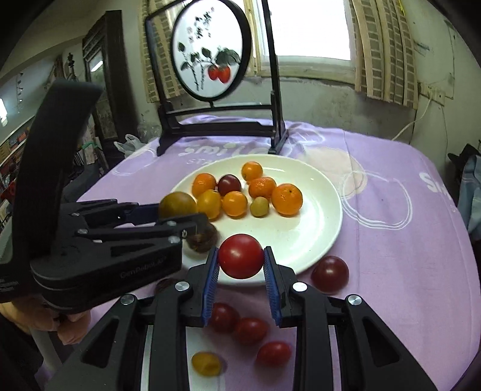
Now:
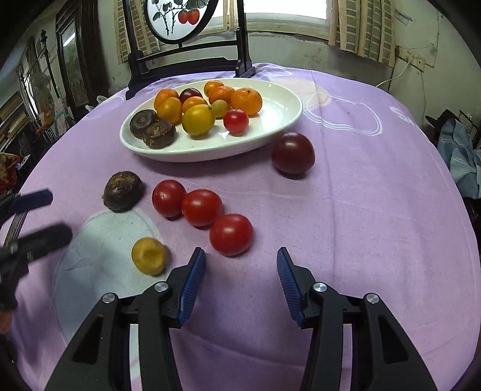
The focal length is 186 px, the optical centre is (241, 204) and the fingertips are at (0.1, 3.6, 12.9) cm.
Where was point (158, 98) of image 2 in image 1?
[196, 184]
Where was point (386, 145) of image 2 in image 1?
[414, 236]
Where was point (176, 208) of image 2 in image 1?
[227, 328]
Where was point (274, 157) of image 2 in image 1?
[314, 279]
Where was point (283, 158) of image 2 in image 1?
[322, 282]
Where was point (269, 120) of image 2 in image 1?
[309, 221]
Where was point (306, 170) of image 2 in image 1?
[340, 289]
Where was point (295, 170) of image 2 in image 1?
[331, 292]
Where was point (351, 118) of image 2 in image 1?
[384, 206]
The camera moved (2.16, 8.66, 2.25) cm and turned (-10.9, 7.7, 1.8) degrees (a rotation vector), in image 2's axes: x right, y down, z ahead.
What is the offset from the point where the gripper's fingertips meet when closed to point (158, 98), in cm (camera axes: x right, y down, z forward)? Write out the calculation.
In image 1: (196, 184)
Lens distortion: too large to triangulate
Estimated depth ≈ 23.5 cm
Right of the camera ≈ -13.1 cm
Down from the camera ≈ -16.7 cm
From the fingertips = (right, down, depth) - fingertips = (-13.1, -16.7, 23.5) - (0.1, 3.6, 12.9) = (-13.2, -20.3, 10.6) cm
Between the fingers? no
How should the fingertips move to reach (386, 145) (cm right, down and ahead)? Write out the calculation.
In image 1: (414, 236)
Lens distortion: too large to triangulate
Estimated depth ≈ 19.5 cm
Right of the camera ≈ 20.7 cm
Down from the camera ≈ -8.5 cm
From the fingertips = (right, down, depth) - fingertips = (20.7, -8.5, 19.5) - (0.1, 3.6, 12.9) = (20.6, -12.1, 6.6) cm
Between the fingers? no
